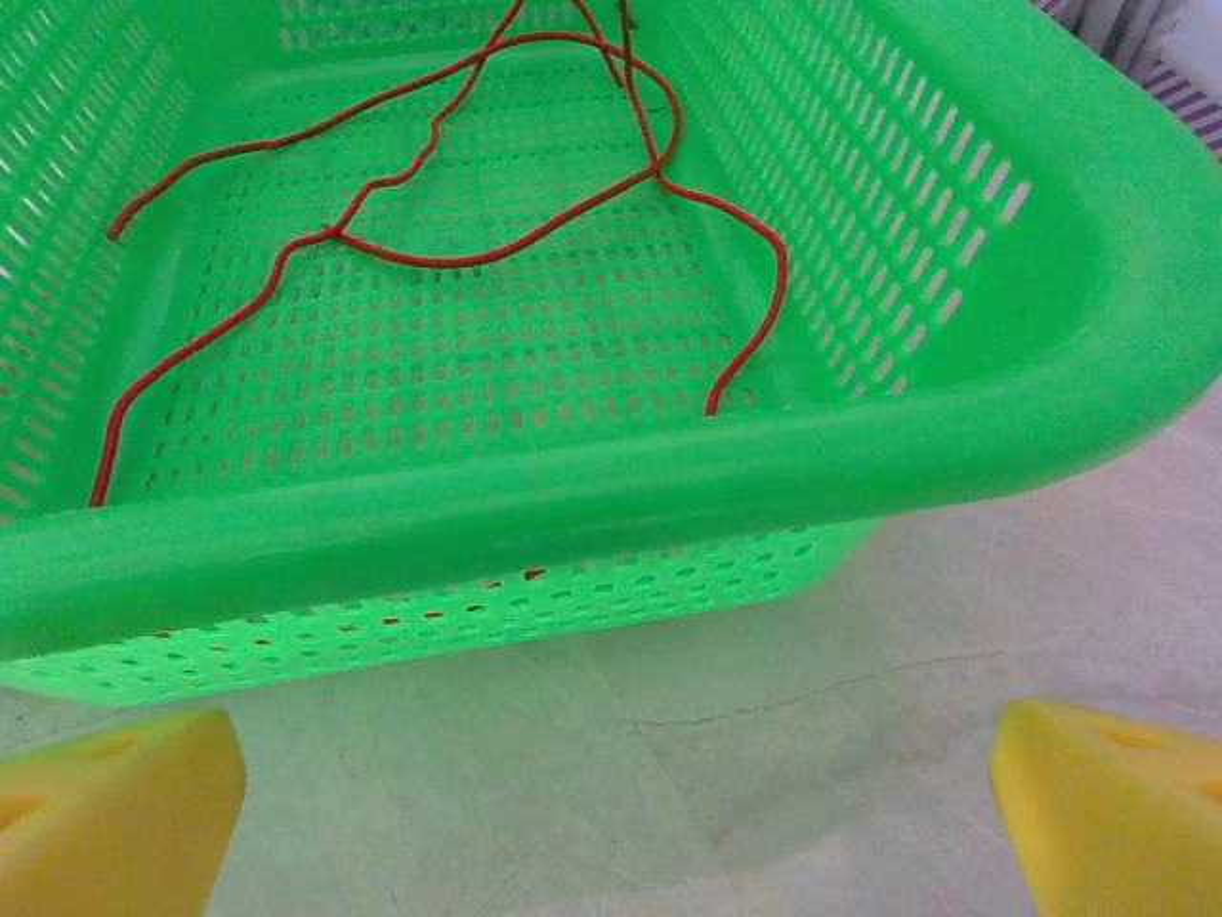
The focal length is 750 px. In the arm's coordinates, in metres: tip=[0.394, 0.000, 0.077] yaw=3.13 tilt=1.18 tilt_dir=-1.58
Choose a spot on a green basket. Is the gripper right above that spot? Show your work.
Green basket: pixel (573, 499)
Spot straight below the gripper: (618, 871)
Offset right in the image ≈ -0.003 m
Offset up in the image ≈ 0.020 m
Image right, in the arm's axes = (cos(yaw), sin(yaw)) = (cos(3.13), sin(3.13)) = (-1.000, 0.012)
Image up, in the arm's axes = (-sin(yaw), cos(yaw)) = (-0.012, -1.000)
Move = offset right * image right + offset up * image up = -0.003 * (-1.000, 0.012) + 0.020 * (-0.012, -1.000) = (0.003, -0.020) m
New position = tip + move = (0.394, 0.000) + (0.003, -0.020) = (0.397, -0.020) m
Distance to move = sqrt(0.003^2 + (-0.020)^2) = 0.02022 m
Lined up (within 0.02 m)? 0.02022 >= 0.02, so no
